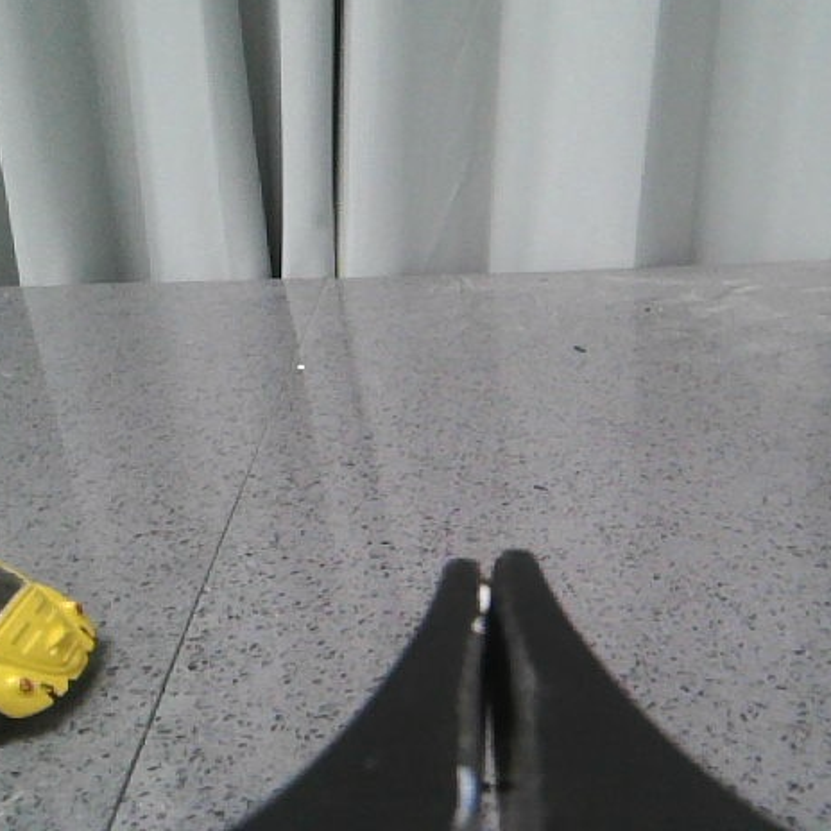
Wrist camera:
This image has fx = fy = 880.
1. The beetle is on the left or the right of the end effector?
left
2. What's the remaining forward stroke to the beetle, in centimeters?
9.9
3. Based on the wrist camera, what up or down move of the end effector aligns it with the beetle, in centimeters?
down: 7.8
